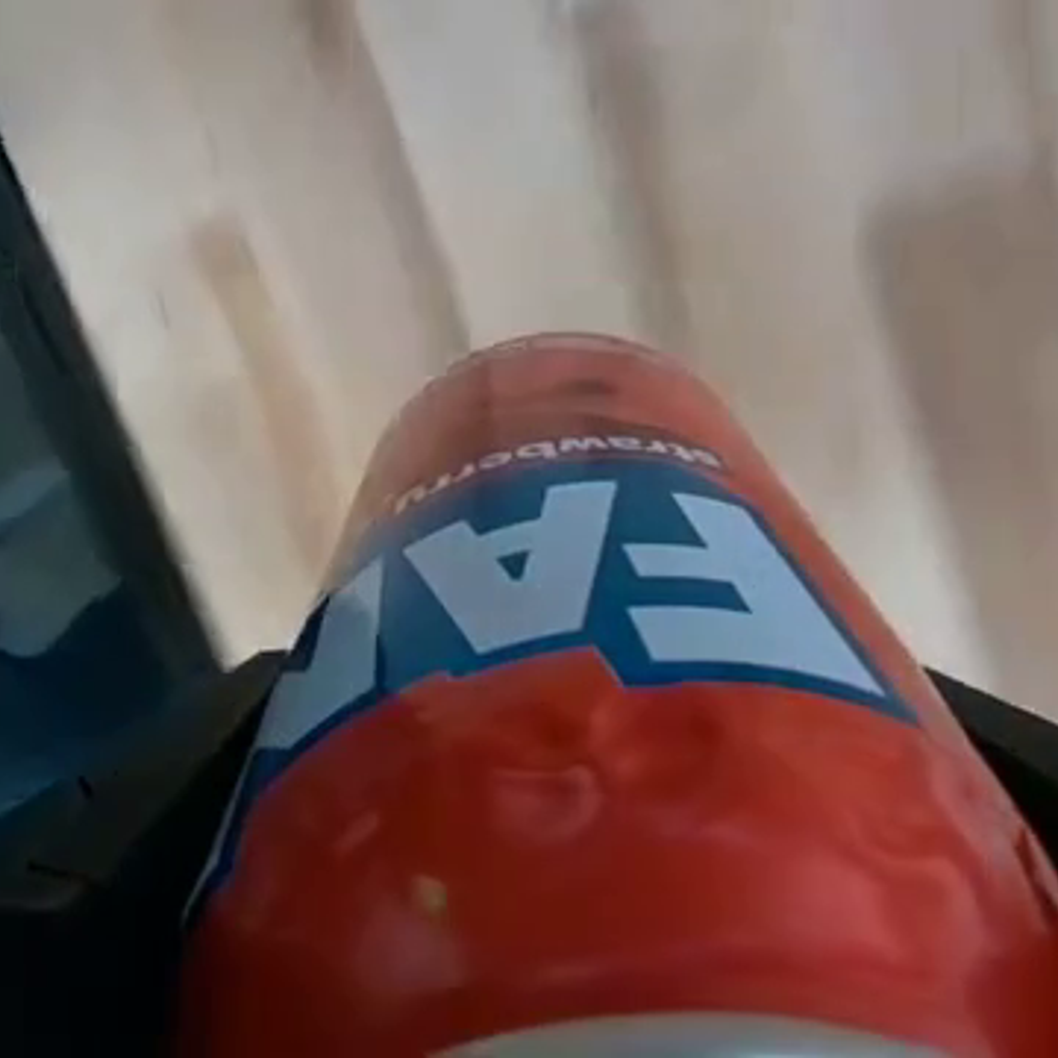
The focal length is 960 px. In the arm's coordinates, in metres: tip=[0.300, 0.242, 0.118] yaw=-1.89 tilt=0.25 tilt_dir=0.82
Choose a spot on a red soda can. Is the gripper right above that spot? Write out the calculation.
Red soda can: at (627, 733)
Where the gripper would land: (673, 480)
Error right in the picture ≈ 0.007 m, ignoring height (the point only appears left of the landing spot because of the viewpoint)
Error up in the picture ≈ 0.019 m, ignoring height (the point only appears below the landing spot because of the viewpoint)
Picture right, in the arm's axes = (cos(yaw), sin(yaw)) = (cos(-1.89), sin(-1.89)) = (-0.314, -0.949)
Picture up, in the arm's axes = (-sin(yaw), cos(yaw)) = (0.949, -0.314)
Move = error right × picture right + error up × picture up = 0.007 × (-0.314, -0.949) + 0.019 × (0.949, -0.314) = (0.016, -0.013) m
New position = tip + move = (0.300, 0.242) + (0.016, -0.013) = (0.316, 0.229) m
Distance to move = √(0.016² + (-0.013)²) = 0.021 m
Lined up (within 0.02 m)? 0.021 ≥ 0.02, so no
